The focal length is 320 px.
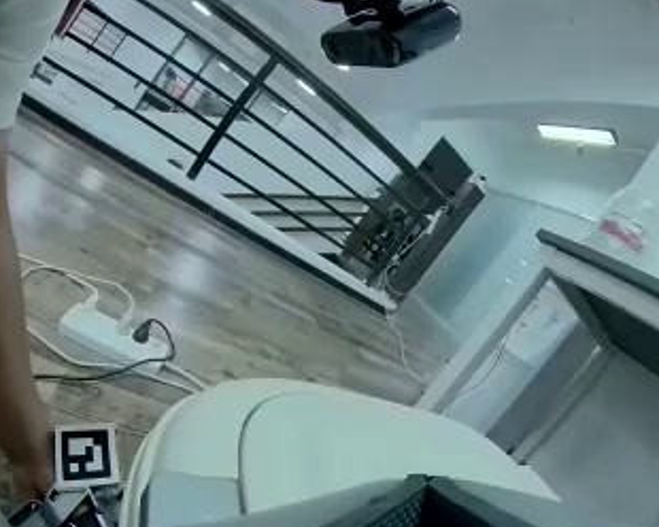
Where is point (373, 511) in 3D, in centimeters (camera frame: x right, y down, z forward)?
(0.8, 6.6, 7.1)

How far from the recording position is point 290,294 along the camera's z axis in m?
1.614

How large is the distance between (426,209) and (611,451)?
2.032 m

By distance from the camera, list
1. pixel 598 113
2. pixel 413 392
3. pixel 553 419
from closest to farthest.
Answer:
1. pixel 553 419
2. pixel 413 392
3. pixel 598 113

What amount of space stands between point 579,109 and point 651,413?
216.1 cm

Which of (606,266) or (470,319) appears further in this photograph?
(470,319)

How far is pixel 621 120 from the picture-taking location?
1.527 m

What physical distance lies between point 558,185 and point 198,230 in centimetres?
426.4

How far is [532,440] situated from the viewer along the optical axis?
3.222ft

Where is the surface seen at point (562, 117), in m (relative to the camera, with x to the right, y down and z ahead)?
(1.741, -1.259, 2.052)

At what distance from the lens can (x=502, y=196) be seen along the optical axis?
4.635m

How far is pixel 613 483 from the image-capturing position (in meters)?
0.661

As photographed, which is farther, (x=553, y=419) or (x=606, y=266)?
(x=553, y=419)

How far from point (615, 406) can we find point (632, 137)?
317.7 cm

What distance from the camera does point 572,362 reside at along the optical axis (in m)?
0.929

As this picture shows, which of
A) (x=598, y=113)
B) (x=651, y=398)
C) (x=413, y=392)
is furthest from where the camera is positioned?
(x=598, y=113)

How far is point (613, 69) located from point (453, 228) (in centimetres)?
177.6

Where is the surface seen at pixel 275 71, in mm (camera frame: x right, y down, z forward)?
(-368, -1153, 1904)

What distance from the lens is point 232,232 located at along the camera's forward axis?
6.422 ft

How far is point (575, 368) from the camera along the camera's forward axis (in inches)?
37.33

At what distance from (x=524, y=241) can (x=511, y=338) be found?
11.477ft

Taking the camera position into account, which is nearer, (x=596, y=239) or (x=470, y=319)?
(x=596, y=239)

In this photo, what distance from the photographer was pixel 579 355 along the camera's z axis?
927 mm
